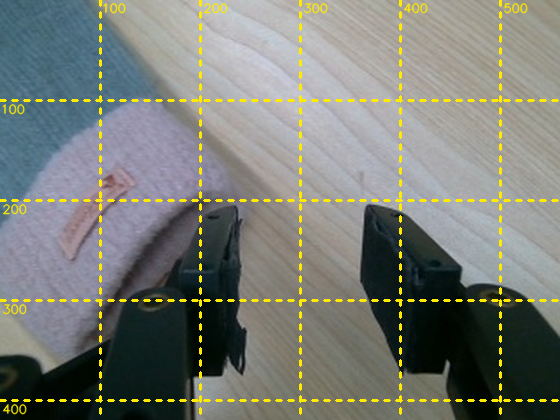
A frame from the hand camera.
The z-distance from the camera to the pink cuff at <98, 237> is 0.113m.
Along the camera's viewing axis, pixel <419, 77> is 0.170m out.
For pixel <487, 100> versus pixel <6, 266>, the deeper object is pixel <487, 100>.
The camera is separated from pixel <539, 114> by 0.167m.
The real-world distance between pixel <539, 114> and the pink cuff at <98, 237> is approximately 0.182m.
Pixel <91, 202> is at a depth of 0.117m.
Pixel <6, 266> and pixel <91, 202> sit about 0.036m from each other.
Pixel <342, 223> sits 0.156m from the camera.
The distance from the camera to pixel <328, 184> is 0.160m.
